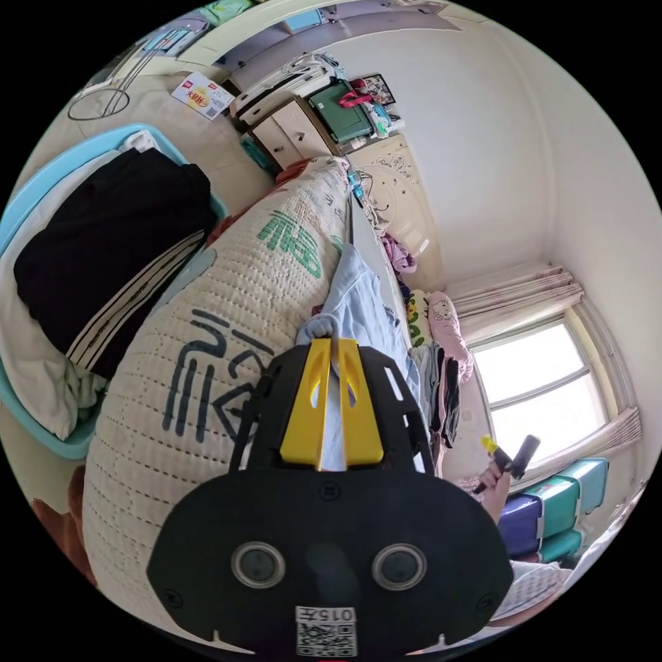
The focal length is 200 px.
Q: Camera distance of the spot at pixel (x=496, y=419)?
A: 156.4 cm.
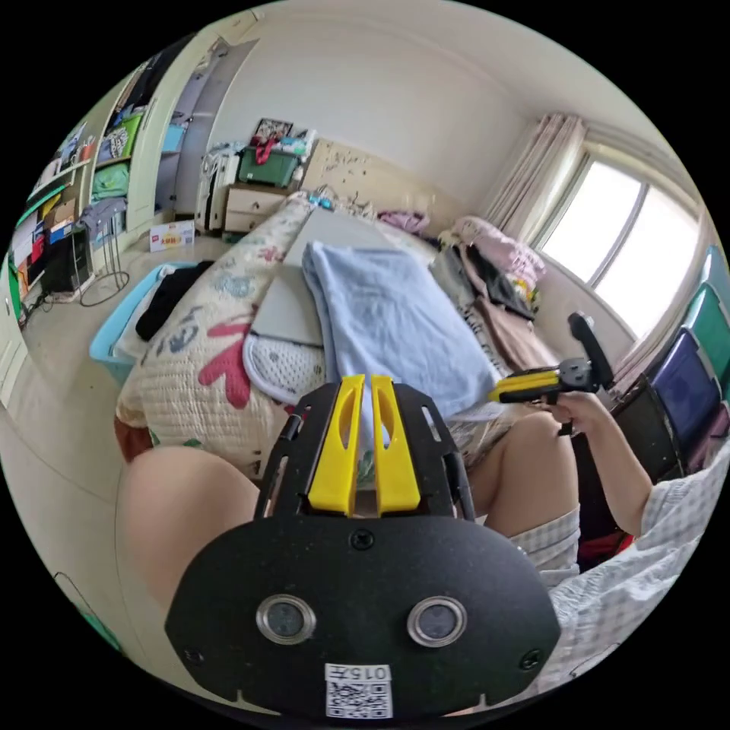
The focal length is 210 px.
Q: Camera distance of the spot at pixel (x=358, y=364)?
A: 29.0 cm.
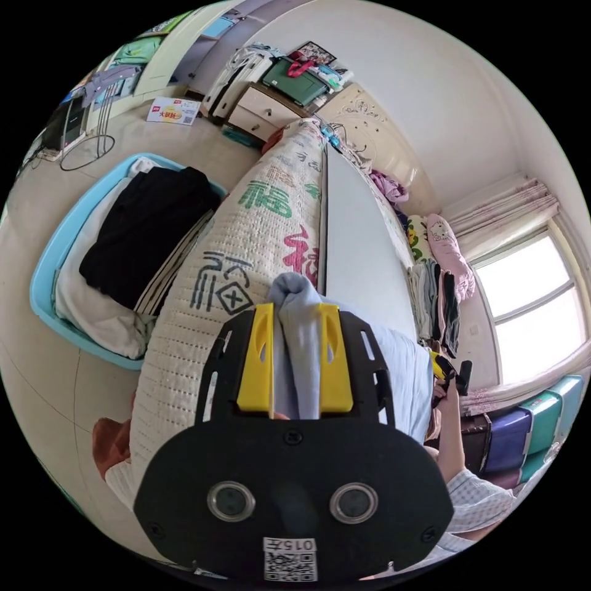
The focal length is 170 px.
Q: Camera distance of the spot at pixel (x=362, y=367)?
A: 7.5 cm.
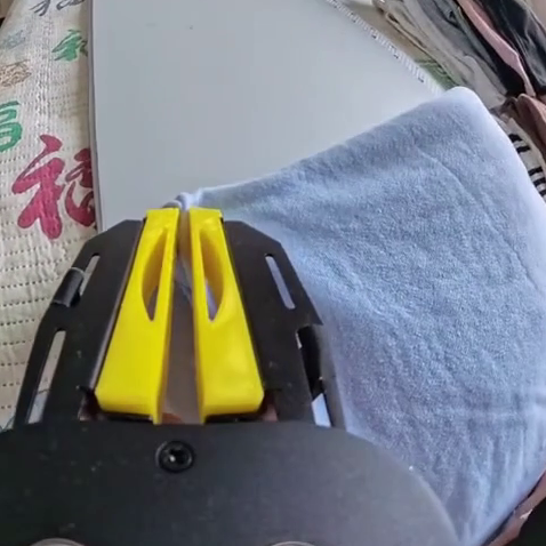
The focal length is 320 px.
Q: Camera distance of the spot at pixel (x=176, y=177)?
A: 25.1 cm.
